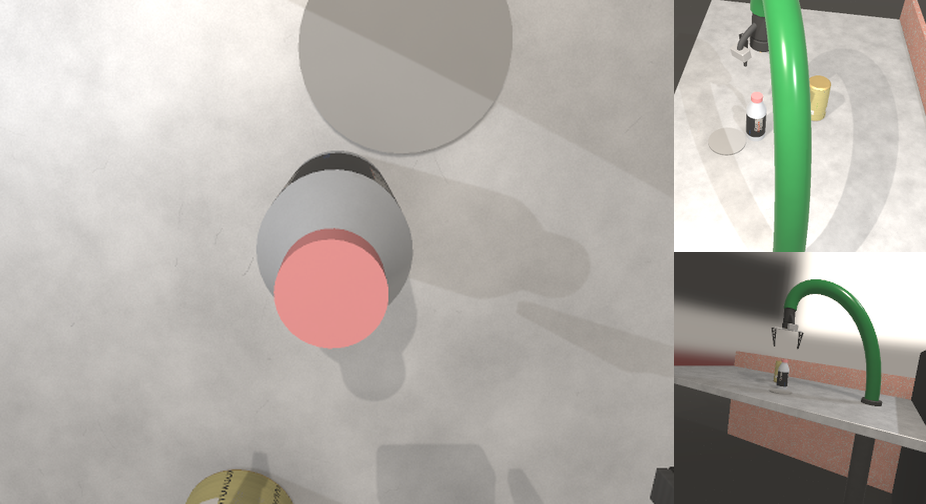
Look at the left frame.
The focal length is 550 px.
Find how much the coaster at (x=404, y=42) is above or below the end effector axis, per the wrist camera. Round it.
Shift 3 inches up to line up.
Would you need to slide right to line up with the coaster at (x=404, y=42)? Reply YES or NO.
YES
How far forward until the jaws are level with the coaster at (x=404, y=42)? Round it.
About 8 inches, forward only.
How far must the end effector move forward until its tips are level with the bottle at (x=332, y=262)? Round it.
Close to 2 inches.
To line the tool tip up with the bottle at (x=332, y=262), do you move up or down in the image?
Direction: up.
